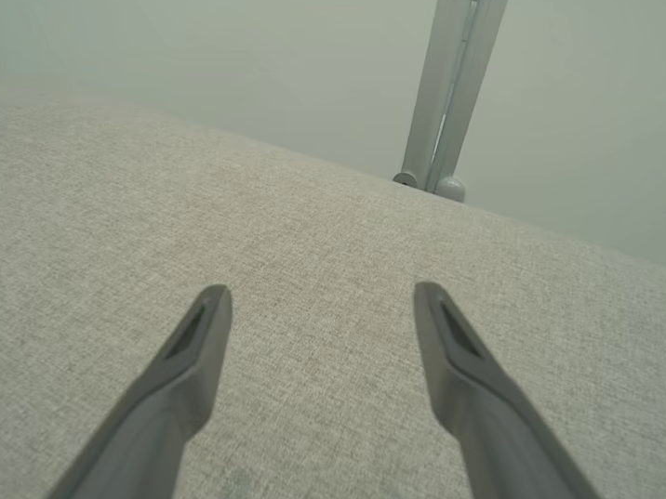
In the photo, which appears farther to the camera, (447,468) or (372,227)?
(372,227)

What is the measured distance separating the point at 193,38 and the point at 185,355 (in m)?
0.660

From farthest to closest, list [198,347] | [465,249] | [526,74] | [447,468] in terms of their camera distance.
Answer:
[526,74] > [465,249] > [447,468] > [198,347]

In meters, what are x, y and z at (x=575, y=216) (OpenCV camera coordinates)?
(0.294, -0.041, 0.572)

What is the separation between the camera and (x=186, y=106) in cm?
70.5

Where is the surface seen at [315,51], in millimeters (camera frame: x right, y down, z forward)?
(-22, -250, 581)

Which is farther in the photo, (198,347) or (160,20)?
(160,20)

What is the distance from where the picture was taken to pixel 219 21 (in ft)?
1.995

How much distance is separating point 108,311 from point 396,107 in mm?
478

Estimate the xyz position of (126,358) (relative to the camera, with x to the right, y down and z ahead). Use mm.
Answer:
(-78, 41, 167)

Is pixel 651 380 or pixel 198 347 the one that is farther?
pixel 651 380

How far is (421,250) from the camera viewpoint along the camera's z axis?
250 millimetres

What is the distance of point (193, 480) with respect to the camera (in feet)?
0.445

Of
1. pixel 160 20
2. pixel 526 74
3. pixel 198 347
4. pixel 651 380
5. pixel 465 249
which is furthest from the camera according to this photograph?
pixel 160 20

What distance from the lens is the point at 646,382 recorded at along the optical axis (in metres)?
0.195

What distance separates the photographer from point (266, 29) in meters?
0.591

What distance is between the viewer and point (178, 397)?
3.09 inches

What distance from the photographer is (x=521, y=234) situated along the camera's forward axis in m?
0.294

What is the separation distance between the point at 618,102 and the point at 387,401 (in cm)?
47.6

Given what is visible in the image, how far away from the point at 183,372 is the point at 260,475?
0.251 feet

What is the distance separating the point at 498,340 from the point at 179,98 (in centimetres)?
65.1

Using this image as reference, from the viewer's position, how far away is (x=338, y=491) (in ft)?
0.455

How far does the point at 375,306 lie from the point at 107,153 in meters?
0.211
